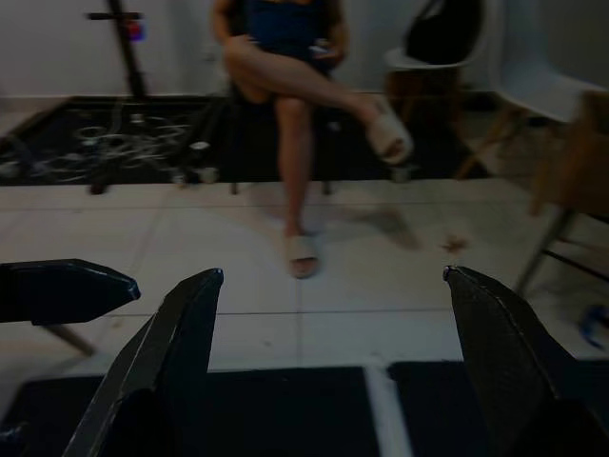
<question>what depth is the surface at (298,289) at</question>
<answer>117.4 cm</answer>
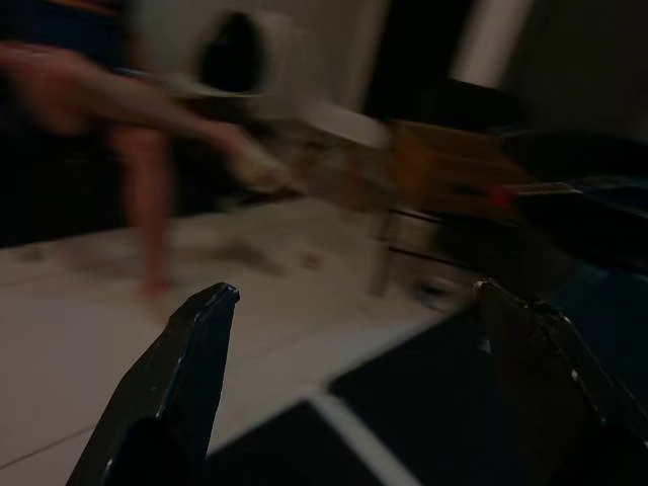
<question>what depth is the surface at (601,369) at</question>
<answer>7.1 cm</answer>
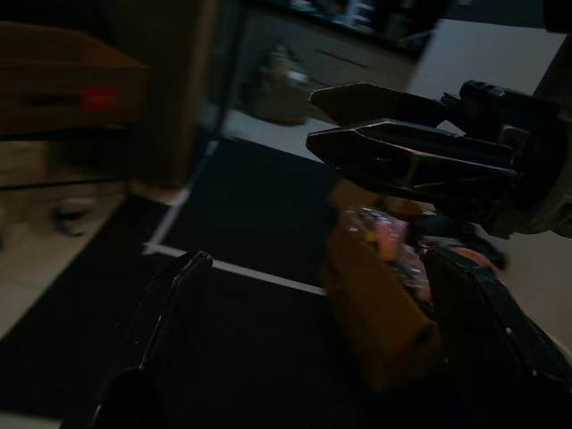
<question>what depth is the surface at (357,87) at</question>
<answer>19.8 cm</answer>
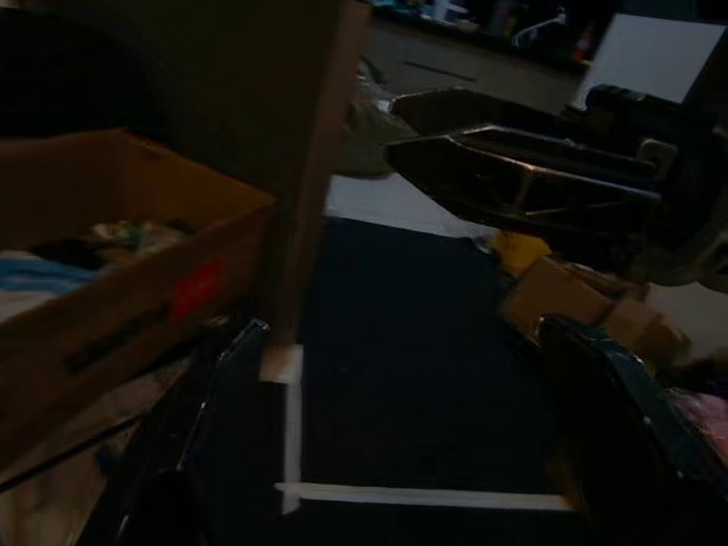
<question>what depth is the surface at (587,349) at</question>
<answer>9.0 cm</answer>
